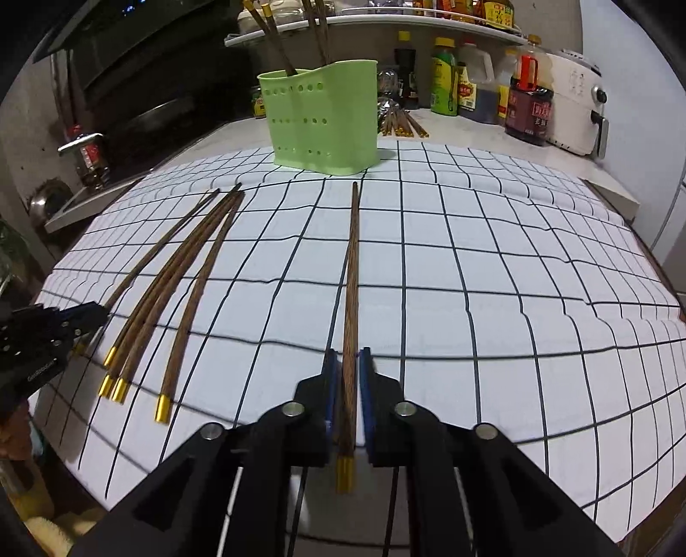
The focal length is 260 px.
[request] what is distance of pixel column 152, row 392 to the camera
Give it in millimetres. Format: JSON
[reply] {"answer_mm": 120}
[request] Is the single chopstick at pixel column 352, row 274 farther from the camera than pixel column 200, row 254, or is it the other way around? Format: JSON
[reply] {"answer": "pixel column 200, row 254"}
[request] Looking at this photo, what's the depth of pixel column 425, row 92? Give it in millimetres. Format: JSON
[reply] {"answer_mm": 578}
